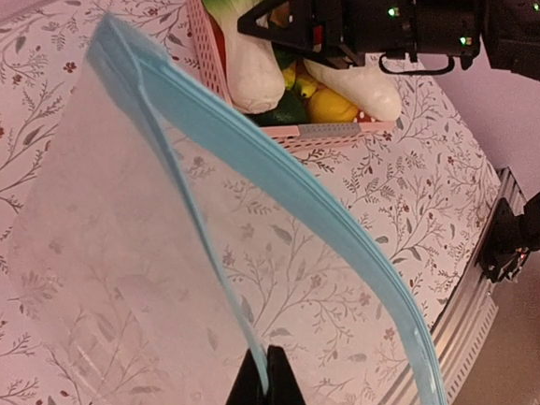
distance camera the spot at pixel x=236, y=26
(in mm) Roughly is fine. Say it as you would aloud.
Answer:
Two hundred sixty-five millimetres
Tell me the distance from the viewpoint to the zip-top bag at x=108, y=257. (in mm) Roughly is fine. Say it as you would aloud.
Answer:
Two hundred seventy-six millimetres
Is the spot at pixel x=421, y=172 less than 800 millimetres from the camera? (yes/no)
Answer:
Yes
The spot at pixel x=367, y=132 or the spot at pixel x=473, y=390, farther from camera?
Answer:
The spot at pixel x=473, y=390
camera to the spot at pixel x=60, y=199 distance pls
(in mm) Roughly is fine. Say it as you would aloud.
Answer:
Two hundred seventy millimetres
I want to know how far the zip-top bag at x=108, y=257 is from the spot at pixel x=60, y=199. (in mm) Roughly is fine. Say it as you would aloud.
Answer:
Seventy-eight millimetres
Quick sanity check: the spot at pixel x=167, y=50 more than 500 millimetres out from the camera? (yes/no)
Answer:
No
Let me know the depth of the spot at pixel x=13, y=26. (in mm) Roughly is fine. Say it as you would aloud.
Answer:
Two hundred eighty-eight millimetres
